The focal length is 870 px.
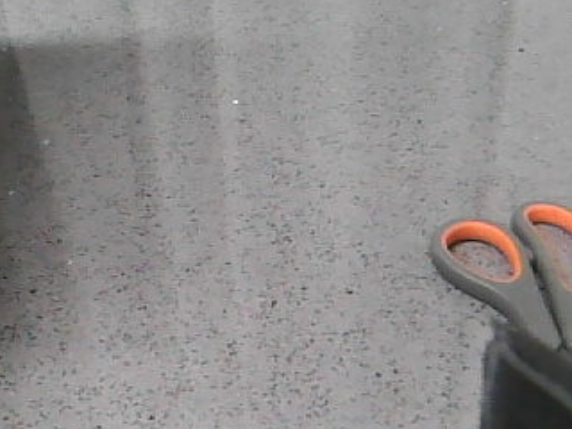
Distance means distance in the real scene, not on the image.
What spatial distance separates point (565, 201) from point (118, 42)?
0.321 metres

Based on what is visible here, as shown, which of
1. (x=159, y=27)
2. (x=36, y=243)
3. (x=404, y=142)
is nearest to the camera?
(x=36, y=243)

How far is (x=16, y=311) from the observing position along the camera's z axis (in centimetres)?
39.4

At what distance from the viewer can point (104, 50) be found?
59.9 cm

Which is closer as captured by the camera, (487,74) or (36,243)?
(36,243)

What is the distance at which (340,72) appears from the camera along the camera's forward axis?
1.856ft

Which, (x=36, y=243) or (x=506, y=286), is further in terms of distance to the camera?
(x=36, y=243)

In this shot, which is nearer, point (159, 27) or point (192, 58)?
point (192, 58)

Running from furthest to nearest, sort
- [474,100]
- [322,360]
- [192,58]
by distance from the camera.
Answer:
[192,58] > [474,100] > [322,360]

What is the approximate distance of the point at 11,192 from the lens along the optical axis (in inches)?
18.42

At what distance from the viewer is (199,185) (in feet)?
1.546

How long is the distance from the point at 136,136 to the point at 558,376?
1.411ft

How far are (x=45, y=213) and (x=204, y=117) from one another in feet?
0.400

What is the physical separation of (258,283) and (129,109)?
0.180m

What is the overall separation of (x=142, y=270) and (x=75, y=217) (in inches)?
2.29

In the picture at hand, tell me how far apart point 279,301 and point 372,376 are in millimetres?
57

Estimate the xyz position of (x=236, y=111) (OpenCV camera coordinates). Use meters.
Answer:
(-0.030, -0.063, 0.531)

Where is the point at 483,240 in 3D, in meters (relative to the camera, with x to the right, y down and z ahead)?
(0.093, 0.012, 0.427)

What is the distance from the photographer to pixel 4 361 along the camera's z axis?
0.370 metres

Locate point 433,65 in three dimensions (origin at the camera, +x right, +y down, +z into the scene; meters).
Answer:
(0.094, -0.096, 0.571)

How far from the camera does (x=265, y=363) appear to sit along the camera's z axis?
370 mm

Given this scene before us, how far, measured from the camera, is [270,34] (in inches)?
24.12

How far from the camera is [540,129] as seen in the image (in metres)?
0.507
